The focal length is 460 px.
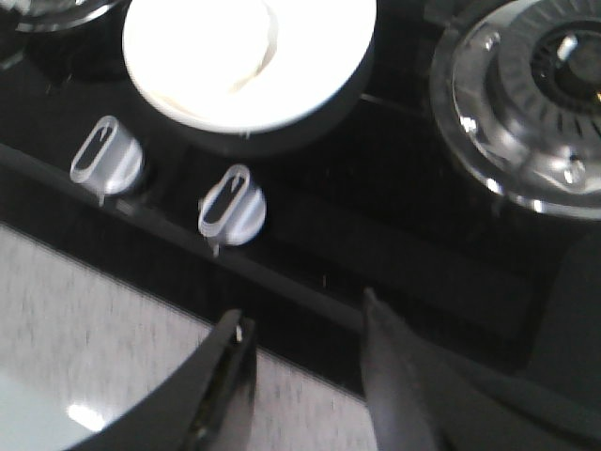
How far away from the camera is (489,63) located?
1.034 feet

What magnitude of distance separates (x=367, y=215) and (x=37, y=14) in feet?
1.05

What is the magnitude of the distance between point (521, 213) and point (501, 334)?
0.08 metres

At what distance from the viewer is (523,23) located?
29.9 centimetres

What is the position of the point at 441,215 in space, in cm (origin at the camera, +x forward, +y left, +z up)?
(29.7, -9.2, -0.1)

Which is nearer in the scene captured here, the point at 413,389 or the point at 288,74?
the point at 413,389

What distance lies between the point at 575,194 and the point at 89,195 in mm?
322

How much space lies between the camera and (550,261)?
0.915ft

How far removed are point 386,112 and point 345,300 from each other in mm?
134

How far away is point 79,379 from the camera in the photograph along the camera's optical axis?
300 millimetres

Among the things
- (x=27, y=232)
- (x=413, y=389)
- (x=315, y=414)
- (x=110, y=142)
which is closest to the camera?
(x=413, y=389)

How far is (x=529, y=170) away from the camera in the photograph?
288mm

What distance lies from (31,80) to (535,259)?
39.5cm

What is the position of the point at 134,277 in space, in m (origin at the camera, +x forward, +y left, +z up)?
(0.313, 0.110, -0.043)

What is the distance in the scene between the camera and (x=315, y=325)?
286 millimetres

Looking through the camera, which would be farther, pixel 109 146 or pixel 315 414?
pixel 109 146

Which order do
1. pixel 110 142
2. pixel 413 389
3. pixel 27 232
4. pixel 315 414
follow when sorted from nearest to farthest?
pixel 413 389 → pixel 315 414 → pixel 110 142 → pixel 27 232

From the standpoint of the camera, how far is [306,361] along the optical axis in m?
0.28

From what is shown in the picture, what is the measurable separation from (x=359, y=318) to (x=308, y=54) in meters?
0.20

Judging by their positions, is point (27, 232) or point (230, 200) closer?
point (230, 200)

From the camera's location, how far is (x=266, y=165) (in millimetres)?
323

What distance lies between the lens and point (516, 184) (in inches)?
11.32

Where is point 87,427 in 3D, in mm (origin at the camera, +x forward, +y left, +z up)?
(289, 130, -131)
